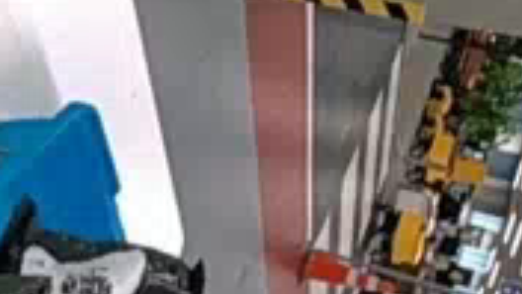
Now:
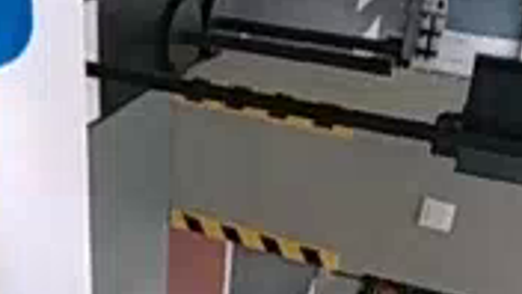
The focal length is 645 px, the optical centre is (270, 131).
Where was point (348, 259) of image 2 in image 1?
[435, 12]
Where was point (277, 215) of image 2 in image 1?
out of view
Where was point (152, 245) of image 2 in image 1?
[230, 14]
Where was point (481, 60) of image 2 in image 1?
out of view
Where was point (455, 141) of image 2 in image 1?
out of view
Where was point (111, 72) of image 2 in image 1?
out of view
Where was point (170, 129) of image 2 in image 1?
out of view
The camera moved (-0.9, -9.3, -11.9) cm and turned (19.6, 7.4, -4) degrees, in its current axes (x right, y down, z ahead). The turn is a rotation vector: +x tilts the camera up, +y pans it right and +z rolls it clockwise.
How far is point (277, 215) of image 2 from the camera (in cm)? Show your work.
Match in image 1: out of view, so can't triangulate
Depth by eye ≈ 277.6 cm
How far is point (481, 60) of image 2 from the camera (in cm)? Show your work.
Match in image 1: out of view, so can't triangulate
Depth by eye ≈ 168.5 cm
